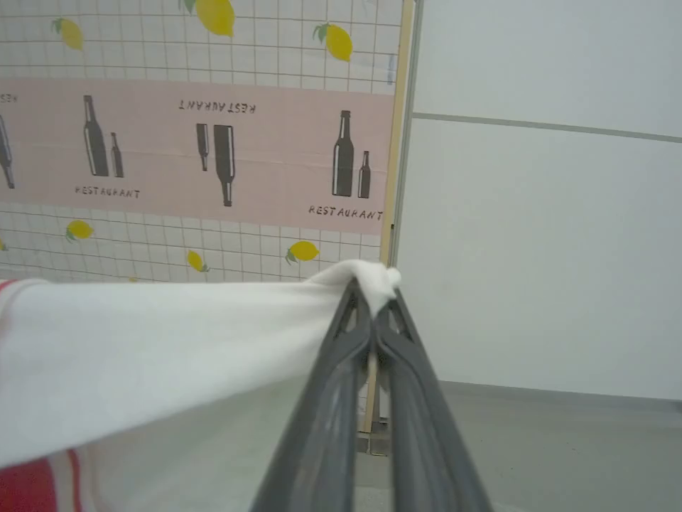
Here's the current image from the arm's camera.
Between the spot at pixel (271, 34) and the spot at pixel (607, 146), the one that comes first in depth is the spot at pixel (271, 34).
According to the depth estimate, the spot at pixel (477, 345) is 1.078 meters from the camera.
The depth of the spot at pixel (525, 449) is 1.001 meters.
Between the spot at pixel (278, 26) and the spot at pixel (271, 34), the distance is 0.022 meters.
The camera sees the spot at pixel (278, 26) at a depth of 0.716 meters.
